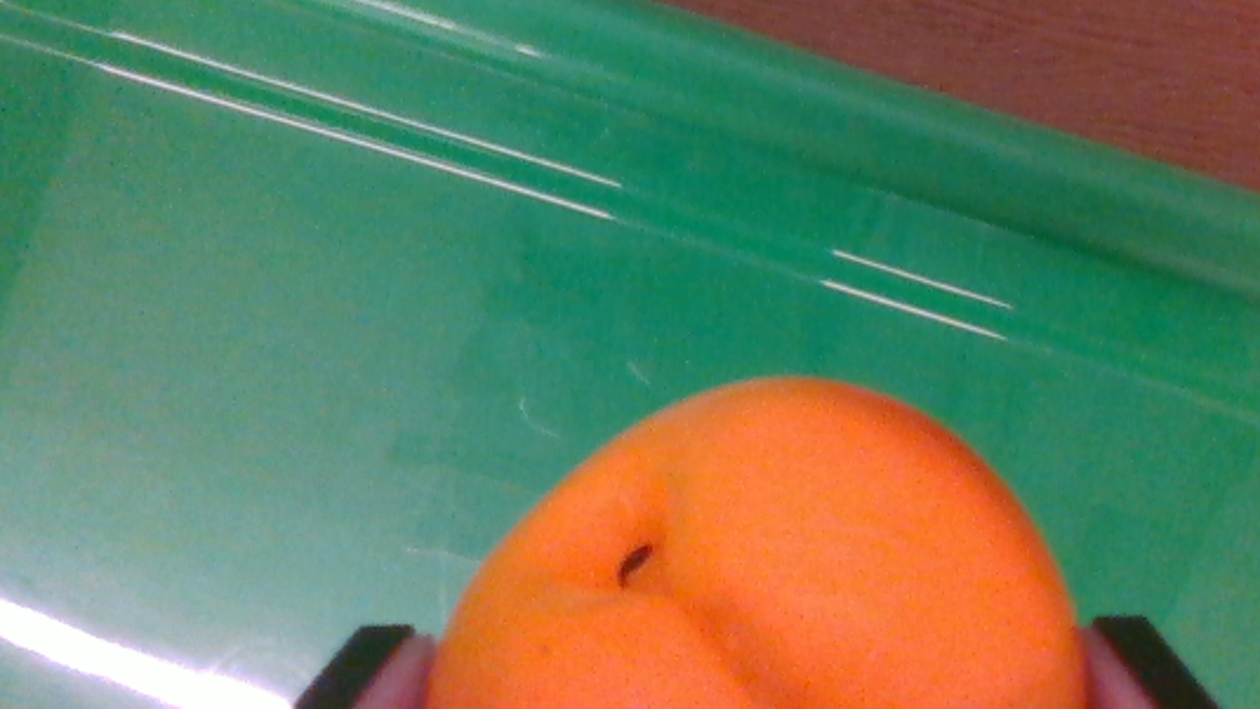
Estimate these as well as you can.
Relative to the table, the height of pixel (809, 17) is 0 mm.
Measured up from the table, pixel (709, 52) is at 130 mm.
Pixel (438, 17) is 132 mm above the table.
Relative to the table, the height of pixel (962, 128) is 130 mm.
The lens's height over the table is 298 mm.
